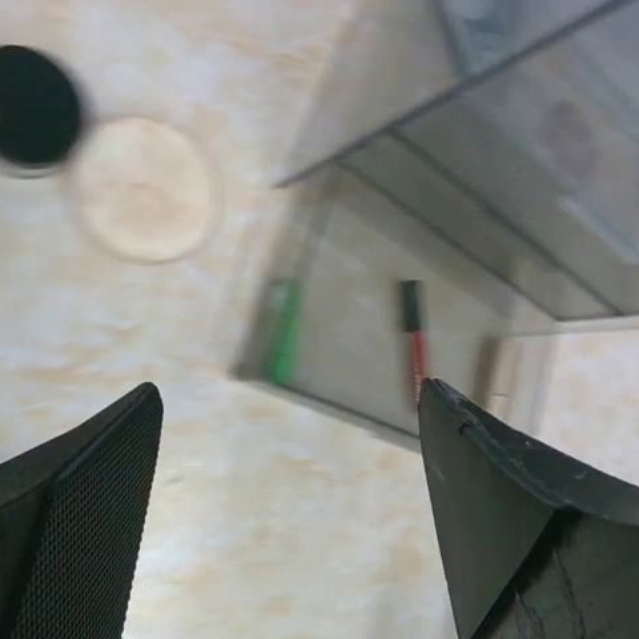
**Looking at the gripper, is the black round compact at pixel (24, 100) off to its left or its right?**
left

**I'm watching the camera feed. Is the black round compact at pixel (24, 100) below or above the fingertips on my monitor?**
above

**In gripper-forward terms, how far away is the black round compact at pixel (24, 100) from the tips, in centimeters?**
19.2

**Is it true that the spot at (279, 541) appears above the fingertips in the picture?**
no

